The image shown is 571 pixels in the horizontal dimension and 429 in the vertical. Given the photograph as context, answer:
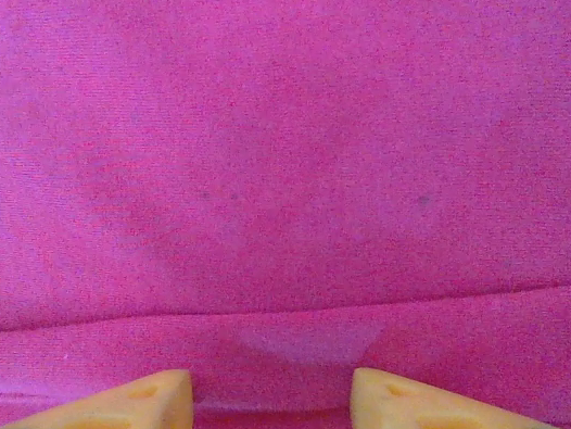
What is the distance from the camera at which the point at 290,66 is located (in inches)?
3.27

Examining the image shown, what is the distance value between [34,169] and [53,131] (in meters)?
0.010

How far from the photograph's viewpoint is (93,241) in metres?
0.093

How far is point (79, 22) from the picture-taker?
8.8 centimetres

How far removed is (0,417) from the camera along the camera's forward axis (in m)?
0.108

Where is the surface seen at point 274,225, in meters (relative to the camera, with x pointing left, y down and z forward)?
(0.002, 0.002, 0.090)

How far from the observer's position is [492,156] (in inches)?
3.18

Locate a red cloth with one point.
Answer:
(266, 188)

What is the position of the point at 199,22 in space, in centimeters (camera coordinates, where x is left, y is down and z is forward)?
(1.7, -3.8, 8.4)

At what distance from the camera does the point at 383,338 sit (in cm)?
9.4

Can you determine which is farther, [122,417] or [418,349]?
[418,349]

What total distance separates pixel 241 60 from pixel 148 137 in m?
0.025

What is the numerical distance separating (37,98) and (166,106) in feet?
0.103

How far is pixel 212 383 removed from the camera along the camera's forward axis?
10.1 cm

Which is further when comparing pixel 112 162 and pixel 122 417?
pixel 112 162

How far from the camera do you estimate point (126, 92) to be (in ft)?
0.289
